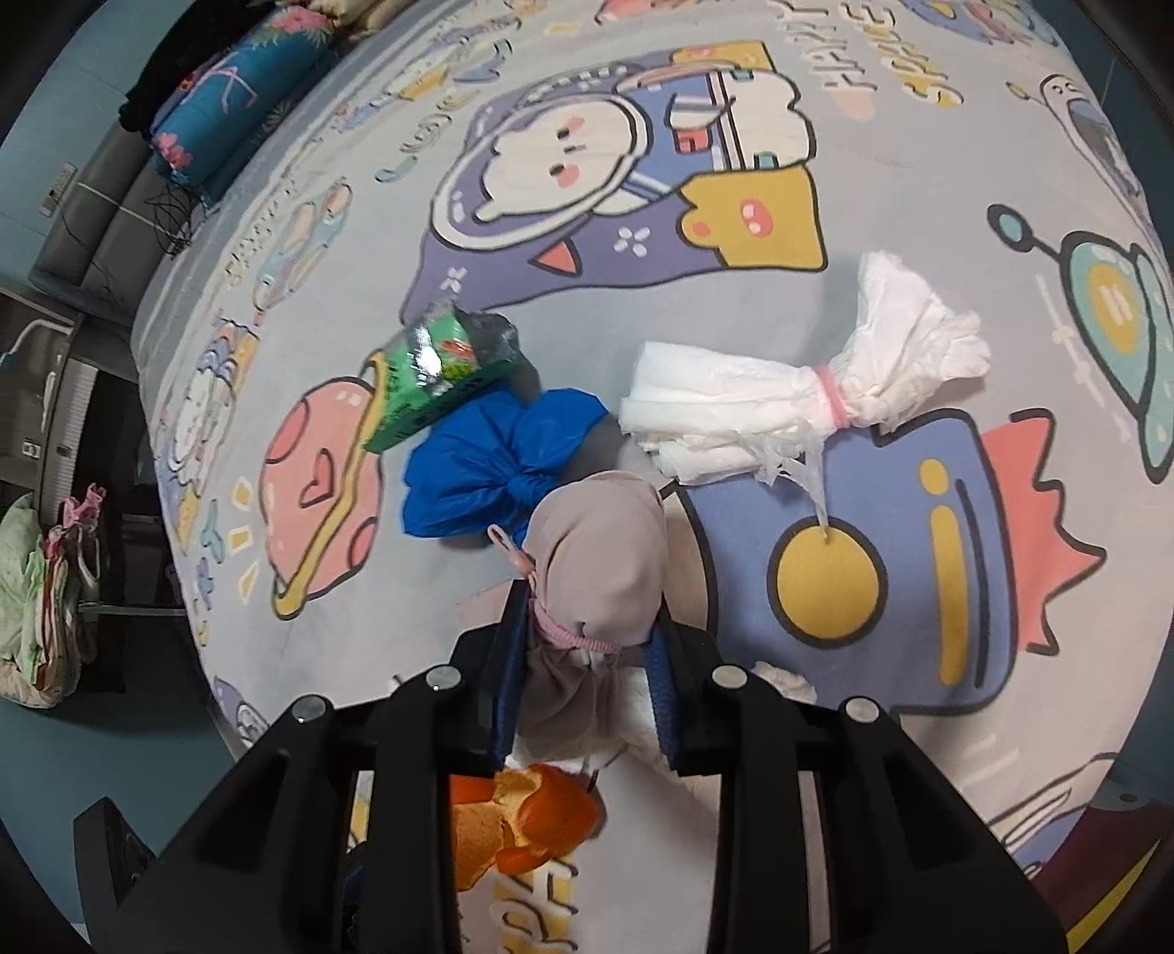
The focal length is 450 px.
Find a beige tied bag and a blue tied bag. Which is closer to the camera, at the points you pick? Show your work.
Beige tied bag: pixel (595, 544), depth: about 10.3 cm
Blue tied bag: pixel (492, 463), depth: about 17.2 cm
Compare the depths: 10.3 < 17.2
Closer: beige tied bag
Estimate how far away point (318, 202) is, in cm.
37.9
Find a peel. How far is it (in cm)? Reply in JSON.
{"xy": [529, 815], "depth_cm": 12.7}
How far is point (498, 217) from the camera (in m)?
0.24
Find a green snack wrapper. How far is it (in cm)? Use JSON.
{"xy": [434, 368], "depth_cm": 18.2}
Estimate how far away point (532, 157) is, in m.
0.25
